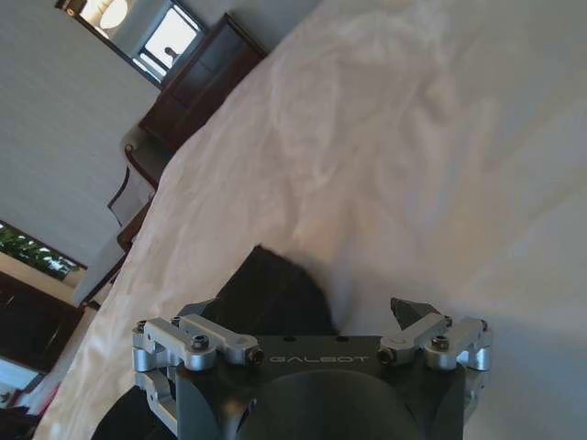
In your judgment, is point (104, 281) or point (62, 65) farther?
point (104, 281)

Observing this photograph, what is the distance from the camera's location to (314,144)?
49.0 cm

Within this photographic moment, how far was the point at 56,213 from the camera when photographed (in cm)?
391.6

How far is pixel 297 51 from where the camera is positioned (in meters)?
0.858

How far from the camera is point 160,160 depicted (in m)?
3.229

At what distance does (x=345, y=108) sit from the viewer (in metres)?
0.476

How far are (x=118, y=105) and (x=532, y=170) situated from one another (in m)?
3.782

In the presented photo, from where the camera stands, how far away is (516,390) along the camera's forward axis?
6.43 inches

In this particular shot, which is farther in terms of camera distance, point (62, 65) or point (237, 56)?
point (62, 65)

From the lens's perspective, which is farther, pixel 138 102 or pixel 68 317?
pixel 68 317

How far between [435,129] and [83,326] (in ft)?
16.622

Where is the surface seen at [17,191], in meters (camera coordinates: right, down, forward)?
(-2.854, -0.343, 3.746)

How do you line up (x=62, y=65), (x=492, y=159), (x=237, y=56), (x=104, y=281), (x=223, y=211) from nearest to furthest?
(x=492, y=159)
(x=223, y=211)
(x=237, y=56)
(x=62, y=65)
(x=104, y=281)

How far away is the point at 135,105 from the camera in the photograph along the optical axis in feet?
11.106

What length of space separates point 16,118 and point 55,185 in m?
0.715

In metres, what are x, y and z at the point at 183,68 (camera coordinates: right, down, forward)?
(-0.831, -1.226, 2.818)

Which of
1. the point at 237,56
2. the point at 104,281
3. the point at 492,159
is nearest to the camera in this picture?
the point at 492,159

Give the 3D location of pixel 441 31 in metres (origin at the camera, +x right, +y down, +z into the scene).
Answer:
(0.172, -0.217, 0.402)

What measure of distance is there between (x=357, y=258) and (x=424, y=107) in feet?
0.477

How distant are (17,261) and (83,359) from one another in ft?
16.719

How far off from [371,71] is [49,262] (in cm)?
569.3

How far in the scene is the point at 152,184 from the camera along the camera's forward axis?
9.868 feet

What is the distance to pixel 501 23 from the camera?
1.007ft
